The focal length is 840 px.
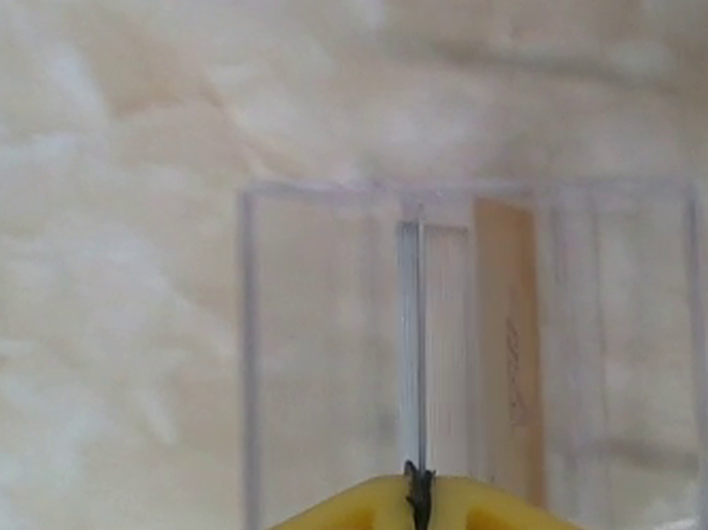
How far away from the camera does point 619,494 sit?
0.228 meters

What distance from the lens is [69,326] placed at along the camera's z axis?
23.9cm

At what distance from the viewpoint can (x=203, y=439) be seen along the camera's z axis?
0.773 ft

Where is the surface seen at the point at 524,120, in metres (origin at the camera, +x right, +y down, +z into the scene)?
(0.048, -0.041, 0.233)

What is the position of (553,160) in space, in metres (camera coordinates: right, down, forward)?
(0.056, -0.029, 0.232)

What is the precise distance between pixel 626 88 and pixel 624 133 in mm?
13

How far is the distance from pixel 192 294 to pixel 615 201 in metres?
0.121

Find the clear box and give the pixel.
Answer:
(313,326)

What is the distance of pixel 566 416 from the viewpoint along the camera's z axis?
230 mm

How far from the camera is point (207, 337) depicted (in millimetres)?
236

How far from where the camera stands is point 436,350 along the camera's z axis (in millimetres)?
232

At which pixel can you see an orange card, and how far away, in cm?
[504, 345], 23.1 cm

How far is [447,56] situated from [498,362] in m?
0.087

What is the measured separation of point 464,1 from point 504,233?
68 millimetres

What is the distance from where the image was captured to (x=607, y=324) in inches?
9.04

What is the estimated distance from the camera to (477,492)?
0.086 meters
